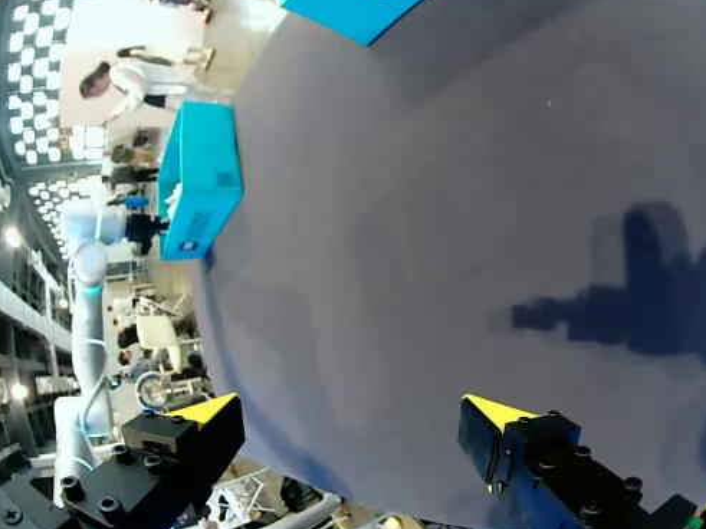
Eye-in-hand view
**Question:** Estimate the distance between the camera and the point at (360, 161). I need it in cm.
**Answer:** 37 centimetres

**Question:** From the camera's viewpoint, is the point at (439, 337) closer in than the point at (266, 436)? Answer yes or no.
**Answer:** yes

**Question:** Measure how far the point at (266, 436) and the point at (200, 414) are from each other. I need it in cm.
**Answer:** 68 centimetres

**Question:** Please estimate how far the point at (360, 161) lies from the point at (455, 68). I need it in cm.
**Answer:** 17 centimetres

